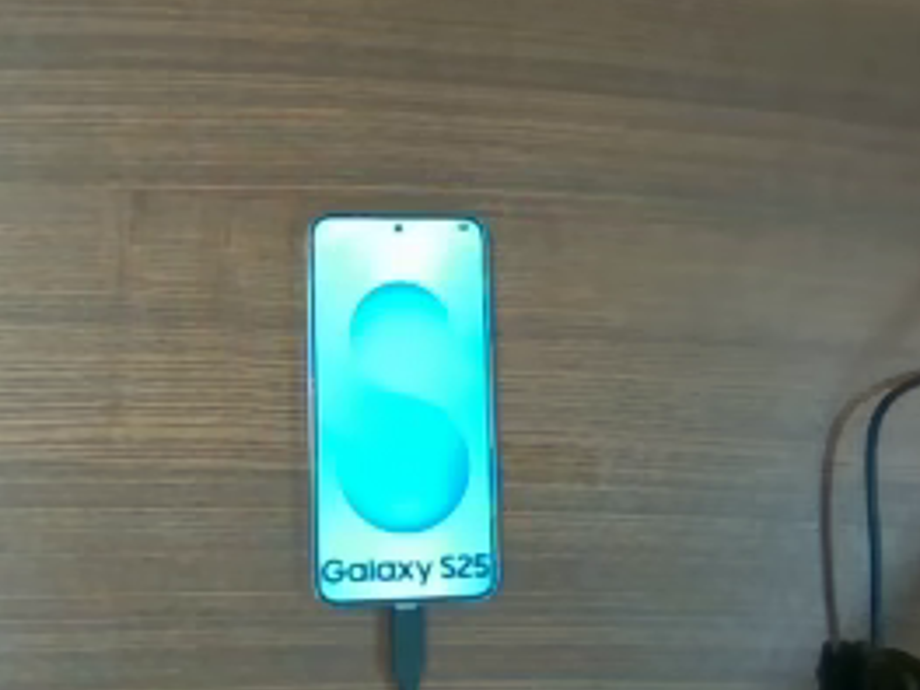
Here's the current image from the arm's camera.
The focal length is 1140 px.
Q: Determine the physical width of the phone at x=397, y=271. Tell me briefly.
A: Looks like 6.9 cm.
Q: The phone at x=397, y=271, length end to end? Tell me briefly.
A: close to 14.4 cm
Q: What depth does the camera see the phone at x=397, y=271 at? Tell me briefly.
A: About 43.6 cm.
